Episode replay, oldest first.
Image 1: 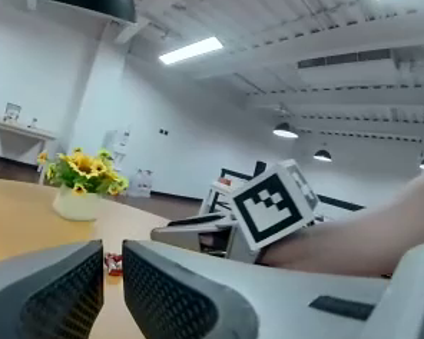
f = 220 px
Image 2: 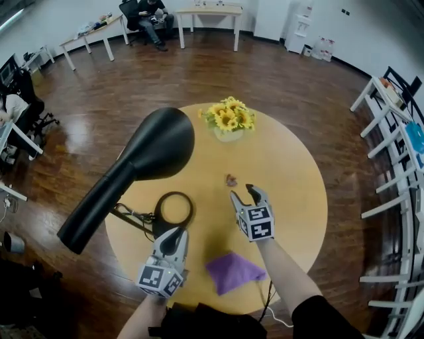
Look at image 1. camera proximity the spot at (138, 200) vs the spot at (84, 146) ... The spot at (84, 146).
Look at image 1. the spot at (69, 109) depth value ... 2.87 metres.
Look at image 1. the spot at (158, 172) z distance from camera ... 4.33 metres.
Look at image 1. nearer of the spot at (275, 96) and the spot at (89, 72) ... The spot at (89, 72).
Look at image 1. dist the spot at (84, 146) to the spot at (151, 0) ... 2.40 metres.
